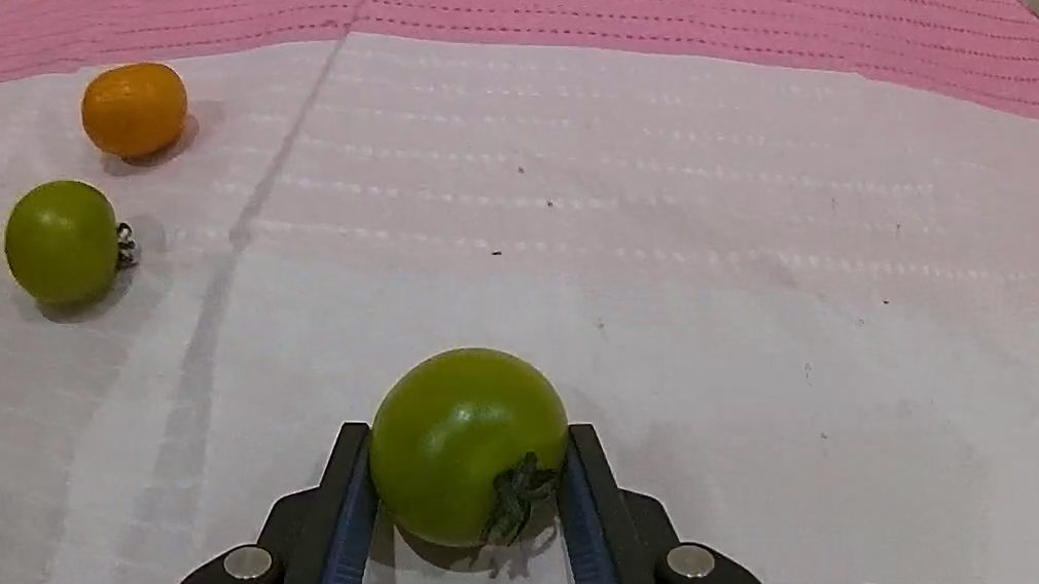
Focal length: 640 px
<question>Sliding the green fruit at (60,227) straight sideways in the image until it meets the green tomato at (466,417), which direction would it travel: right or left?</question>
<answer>Right.</answer>
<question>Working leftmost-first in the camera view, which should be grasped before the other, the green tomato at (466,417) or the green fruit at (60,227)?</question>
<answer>The green fruit.</answer>
